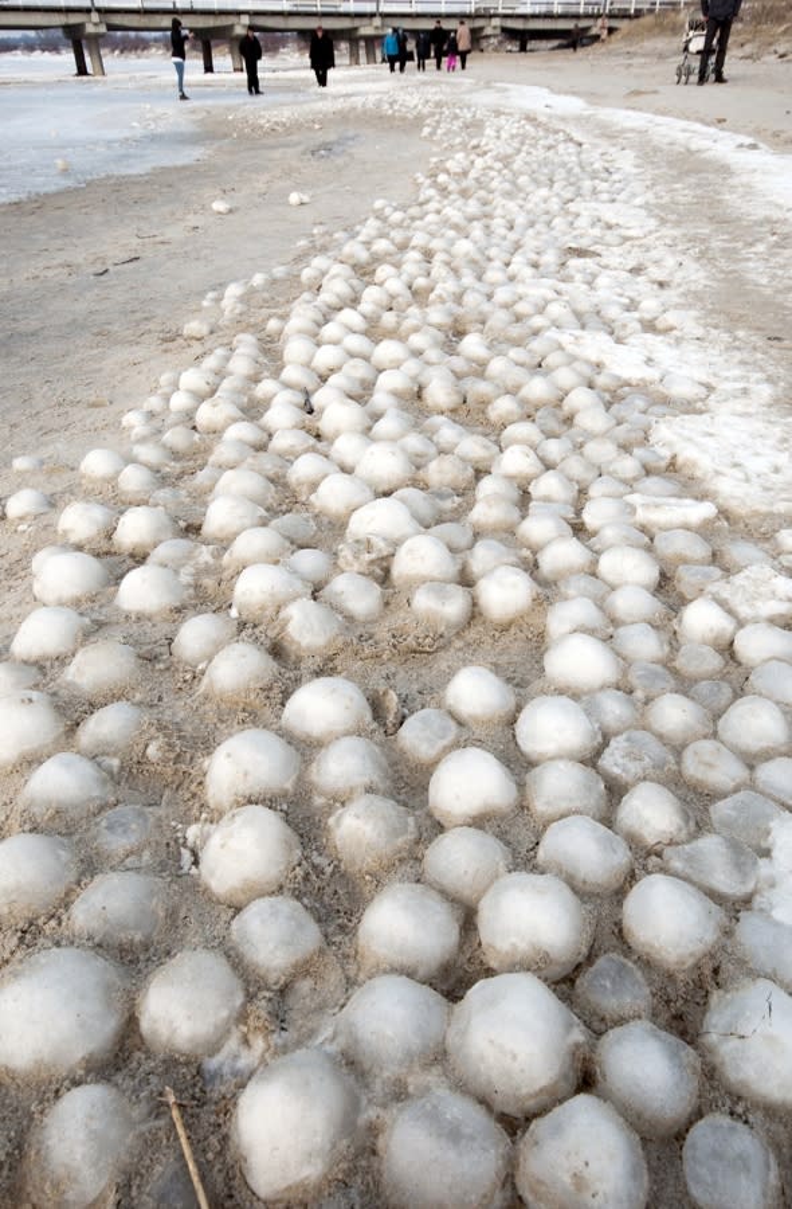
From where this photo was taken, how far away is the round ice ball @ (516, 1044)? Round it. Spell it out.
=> Five feet.
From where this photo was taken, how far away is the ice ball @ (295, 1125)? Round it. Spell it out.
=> Five feet.
